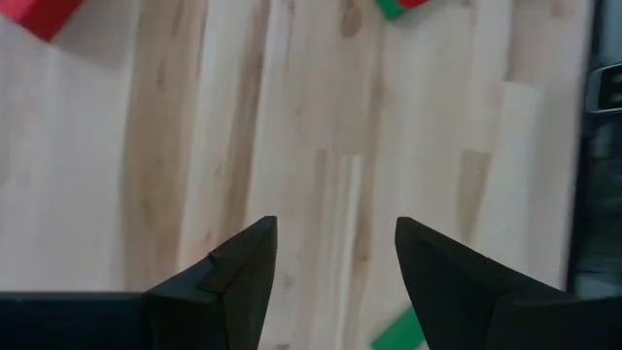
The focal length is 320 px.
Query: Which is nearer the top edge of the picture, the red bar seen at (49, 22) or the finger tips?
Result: The red bar seen at (49, 22).
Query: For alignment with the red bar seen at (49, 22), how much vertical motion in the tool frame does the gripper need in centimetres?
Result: Up 8.0 cm.
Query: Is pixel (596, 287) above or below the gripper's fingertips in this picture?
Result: Below.
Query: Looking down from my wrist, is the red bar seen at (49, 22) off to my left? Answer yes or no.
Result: Yes.
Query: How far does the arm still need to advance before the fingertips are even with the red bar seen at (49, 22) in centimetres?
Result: 11.5 cm.
